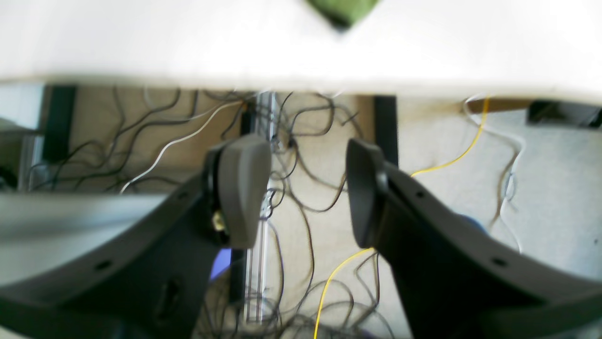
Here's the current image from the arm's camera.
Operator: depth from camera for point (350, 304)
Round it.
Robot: around 91 centimetres
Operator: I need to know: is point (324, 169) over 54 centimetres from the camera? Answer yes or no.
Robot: yes
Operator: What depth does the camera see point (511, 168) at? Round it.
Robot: around 96 centimetres
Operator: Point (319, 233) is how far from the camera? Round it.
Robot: around 94 centimetres
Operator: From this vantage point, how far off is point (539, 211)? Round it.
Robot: around 95 centimetres
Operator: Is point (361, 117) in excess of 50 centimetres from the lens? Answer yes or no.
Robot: yes
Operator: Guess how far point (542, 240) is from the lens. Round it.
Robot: around 94 centimetres
